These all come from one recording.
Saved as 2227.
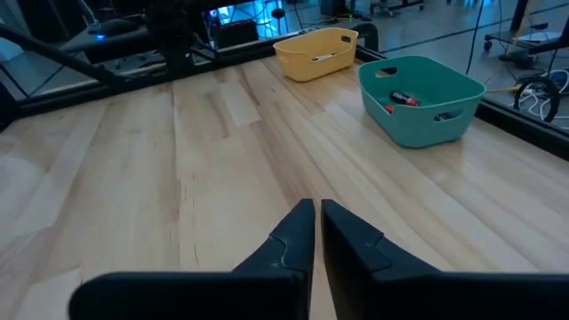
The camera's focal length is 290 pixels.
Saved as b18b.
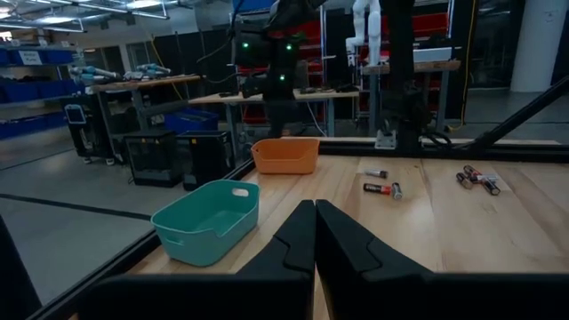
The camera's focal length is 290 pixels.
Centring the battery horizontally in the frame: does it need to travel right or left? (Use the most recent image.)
Left.

